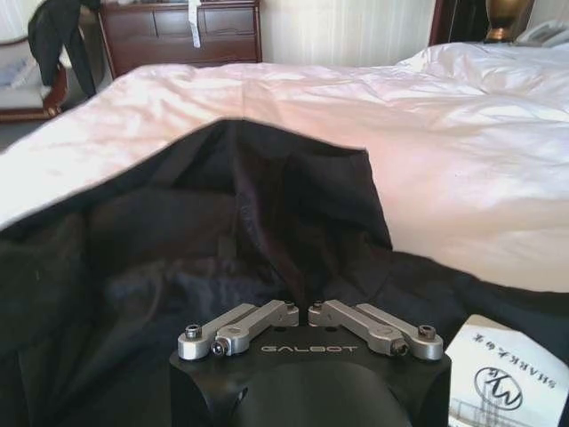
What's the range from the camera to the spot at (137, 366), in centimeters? Looks like 20.3 cm.
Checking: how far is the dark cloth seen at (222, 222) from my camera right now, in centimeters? That's 29.2 cm.
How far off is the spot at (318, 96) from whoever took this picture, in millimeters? It's about 871 mm away.
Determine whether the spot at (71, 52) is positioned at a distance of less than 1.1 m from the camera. Nope
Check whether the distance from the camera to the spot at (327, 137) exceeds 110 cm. Nope
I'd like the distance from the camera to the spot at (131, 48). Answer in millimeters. 2591 mm.
